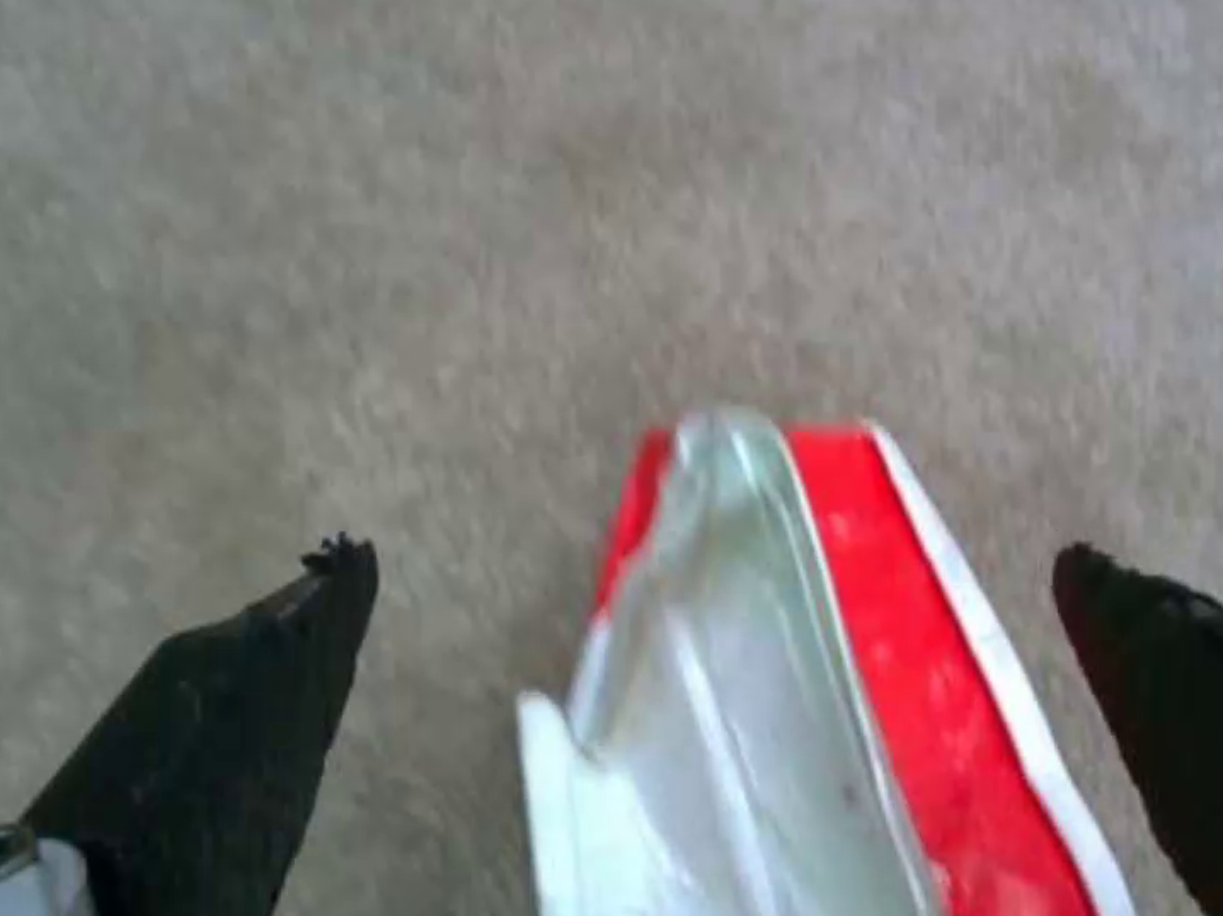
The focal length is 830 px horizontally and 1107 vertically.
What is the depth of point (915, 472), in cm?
21.3
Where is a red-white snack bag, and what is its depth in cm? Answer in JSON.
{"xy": [833, 889], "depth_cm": 11.2}
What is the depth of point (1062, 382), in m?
0.235
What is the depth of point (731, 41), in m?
0.288
